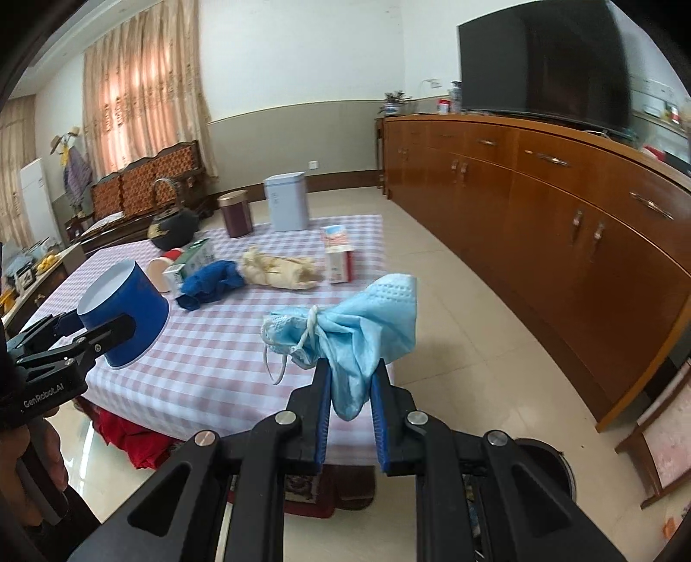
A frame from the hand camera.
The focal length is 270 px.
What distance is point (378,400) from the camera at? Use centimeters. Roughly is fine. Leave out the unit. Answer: 9
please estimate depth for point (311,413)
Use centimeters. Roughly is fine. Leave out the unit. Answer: 8
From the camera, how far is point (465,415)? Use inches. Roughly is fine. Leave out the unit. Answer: 25
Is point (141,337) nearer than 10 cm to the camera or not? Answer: No
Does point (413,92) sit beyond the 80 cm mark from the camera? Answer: Yes
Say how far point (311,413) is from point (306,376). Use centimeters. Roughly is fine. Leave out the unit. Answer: 18
